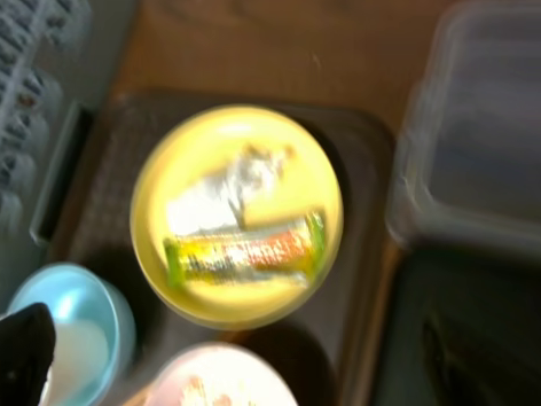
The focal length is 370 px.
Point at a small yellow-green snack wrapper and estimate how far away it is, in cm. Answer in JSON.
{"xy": [276, 251], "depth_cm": 30.6}
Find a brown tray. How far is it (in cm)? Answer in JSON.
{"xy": [310, 344], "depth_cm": 28.9}
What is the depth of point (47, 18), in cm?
34.7
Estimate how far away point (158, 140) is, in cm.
37.9
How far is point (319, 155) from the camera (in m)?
0.30
